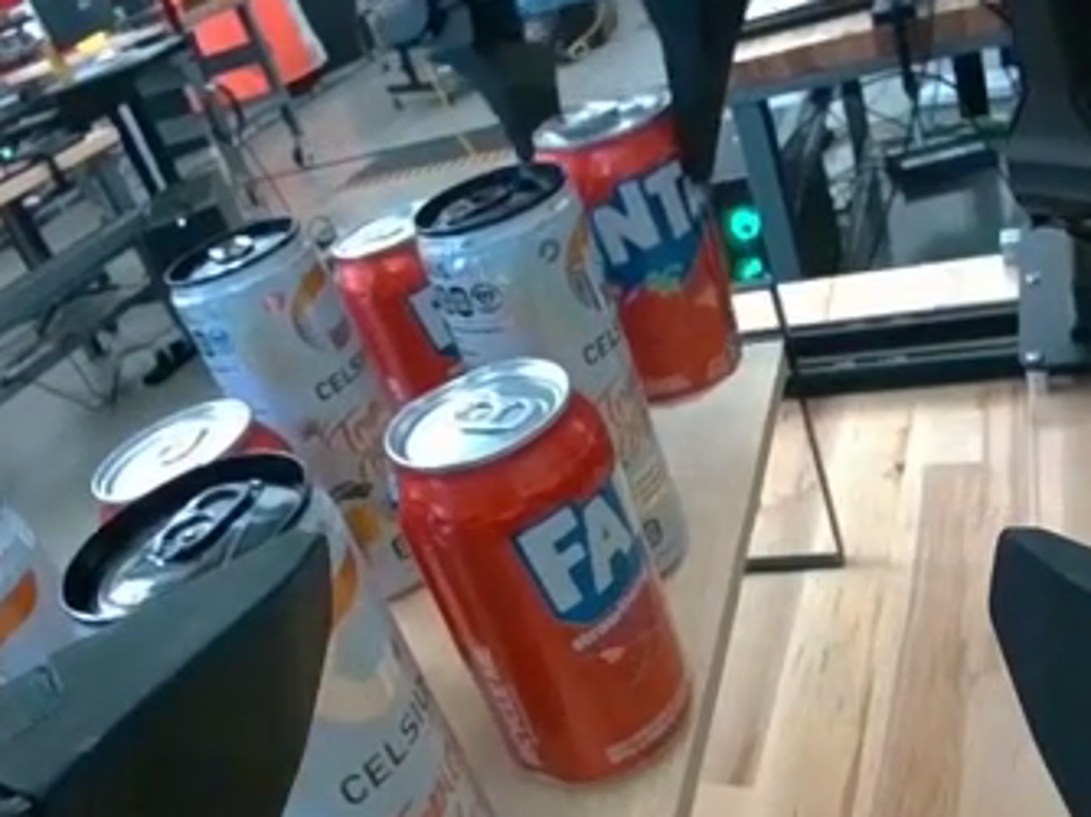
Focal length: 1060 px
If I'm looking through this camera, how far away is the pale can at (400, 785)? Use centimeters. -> 22.6 cm or so.
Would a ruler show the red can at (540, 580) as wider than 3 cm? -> yes
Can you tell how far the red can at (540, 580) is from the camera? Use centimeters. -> Close to 28.4 cm.
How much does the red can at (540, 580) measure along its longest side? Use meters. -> It measures roughly 0.130 m.
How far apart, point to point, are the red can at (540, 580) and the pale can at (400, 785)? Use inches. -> It comes to 2.9 in.
